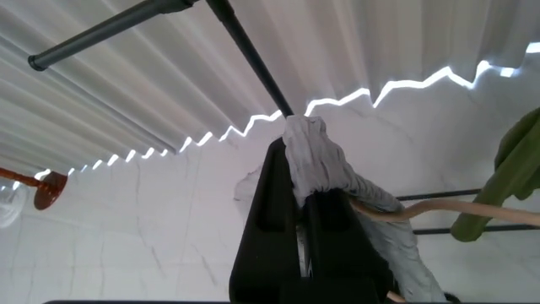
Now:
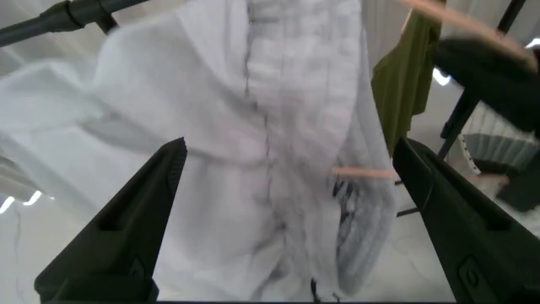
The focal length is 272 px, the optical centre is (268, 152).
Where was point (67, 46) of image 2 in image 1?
[175, 17]
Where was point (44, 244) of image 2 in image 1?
[155, 194]
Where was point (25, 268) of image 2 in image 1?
[142, 211]
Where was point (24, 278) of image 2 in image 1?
[141, 219]
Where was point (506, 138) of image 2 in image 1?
out of view
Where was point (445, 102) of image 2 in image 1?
out of view
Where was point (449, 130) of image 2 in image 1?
out of view
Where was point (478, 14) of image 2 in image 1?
out of view
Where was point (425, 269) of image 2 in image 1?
out of view
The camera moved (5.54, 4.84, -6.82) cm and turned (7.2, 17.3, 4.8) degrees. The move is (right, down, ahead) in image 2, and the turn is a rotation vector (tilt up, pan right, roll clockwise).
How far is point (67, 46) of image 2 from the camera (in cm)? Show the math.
Same point in image 1: (175, 17)
Lens distortion: small
Without the rotation = (175, 17) rotated by (-7.2, -17.3, -4.8) degrees = (66, 51)
Parallax in y = 51 - 46 = 5 px, too small to triangulate
Estimated depth ≈ 101.6 cm
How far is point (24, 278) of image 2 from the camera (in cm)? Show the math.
Same point in image 1: (141, 219)
Lens distortion: too large to triangulate
Estimated depth ≈ 143.0 cm
